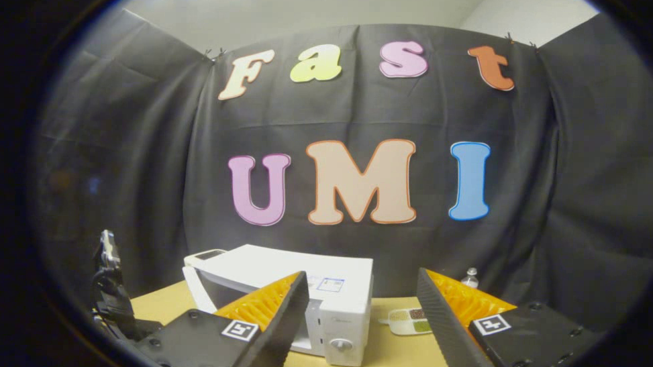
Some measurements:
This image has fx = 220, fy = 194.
Operator: Quick one: depth of the surface at (437, 70)?
Robot: roughly 66.5cm
Operator: how far apart the surface at (282, 61) and the surface at (295, 178)
Robot: roughly 62.7cm
Operator: Estimate depth: the surface at (420, 141).
Robot: roughly 68.4cm
Operator: Camera distance of the surface at (295, 178)?
Robot: roughly 79.1cm
Operator: Estimate how far the surface at (420, 141) lies from the surface at (377, 321) in the physical scene.
Robot: roughly 70.8cm
